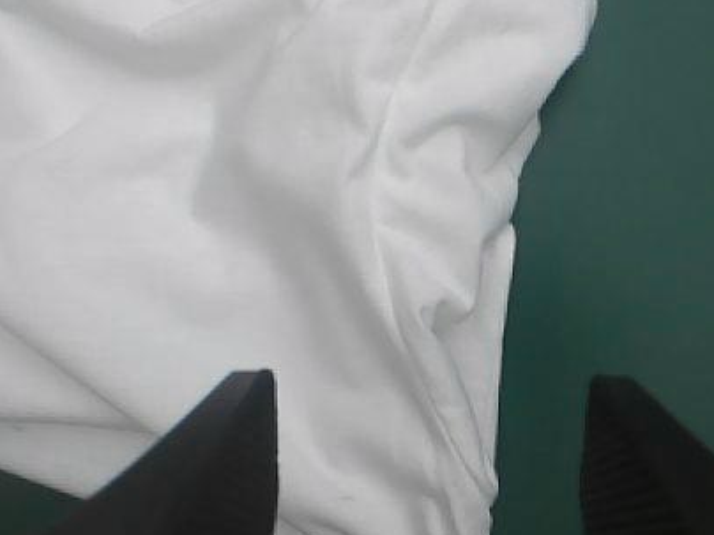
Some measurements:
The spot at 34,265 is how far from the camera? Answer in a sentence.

I'd estimate 31.9 cm.

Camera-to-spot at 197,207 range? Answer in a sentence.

That's 32.7 cm.

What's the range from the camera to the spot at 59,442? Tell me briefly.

Roughly 32.4 cm.

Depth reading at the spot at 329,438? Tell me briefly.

32.5 cm from the camera.

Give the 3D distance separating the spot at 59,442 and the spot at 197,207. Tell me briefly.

Estimated: 9.5 cm.

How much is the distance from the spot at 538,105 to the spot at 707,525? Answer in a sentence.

It's about 23.9 cm.

